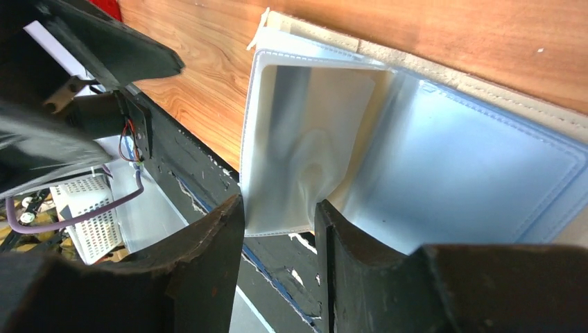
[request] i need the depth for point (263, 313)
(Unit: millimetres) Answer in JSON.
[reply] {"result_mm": 273}
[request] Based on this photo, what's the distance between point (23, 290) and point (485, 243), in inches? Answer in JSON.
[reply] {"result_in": 5.2}
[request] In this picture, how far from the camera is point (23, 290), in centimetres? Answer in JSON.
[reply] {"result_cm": 3.1}
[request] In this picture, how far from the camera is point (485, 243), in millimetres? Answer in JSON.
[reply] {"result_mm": 112}
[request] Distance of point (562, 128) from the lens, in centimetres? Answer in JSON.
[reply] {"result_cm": 8.8}
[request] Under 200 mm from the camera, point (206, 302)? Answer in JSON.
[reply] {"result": true}
